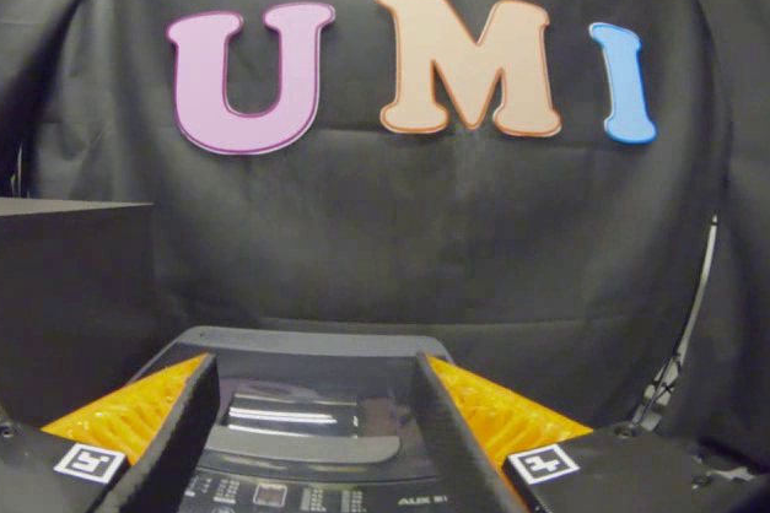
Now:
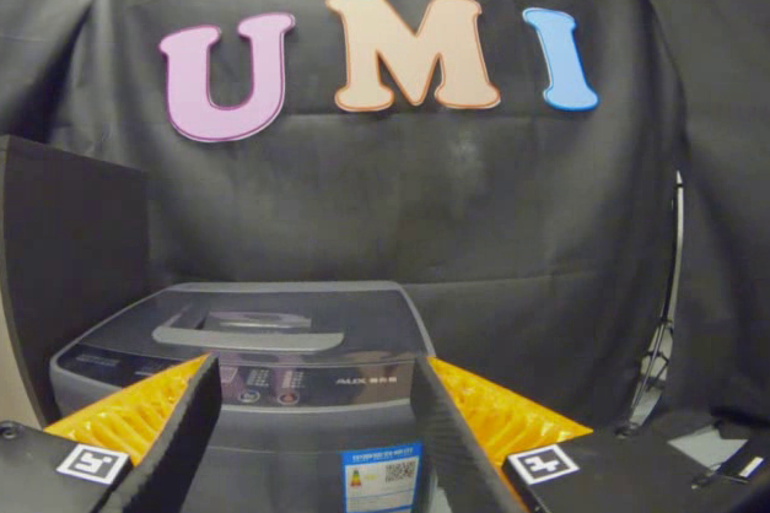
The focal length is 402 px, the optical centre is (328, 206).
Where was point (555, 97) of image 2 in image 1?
[616, 128]
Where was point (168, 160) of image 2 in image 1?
[175, 170]
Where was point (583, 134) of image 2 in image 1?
[638, 170]
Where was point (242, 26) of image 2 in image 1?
[270, 16]
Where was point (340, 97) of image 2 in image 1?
[386, 114]
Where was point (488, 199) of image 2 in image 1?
[535, 239]
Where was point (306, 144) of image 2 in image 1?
[339, 164]
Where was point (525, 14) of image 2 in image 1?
[591, 29]
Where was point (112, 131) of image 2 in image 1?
[109, 132]
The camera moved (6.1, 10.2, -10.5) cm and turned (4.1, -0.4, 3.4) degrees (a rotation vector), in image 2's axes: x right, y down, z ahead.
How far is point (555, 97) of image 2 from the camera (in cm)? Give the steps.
In image 1: (616, 128)
Lens distortion: too large to triangulate
Depth ~ 71.6 cm
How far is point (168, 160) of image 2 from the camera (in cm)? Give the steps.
In image 1: (175, 170)
Lens distortion: too large to triangulate
Depth ~ 78.7 cm
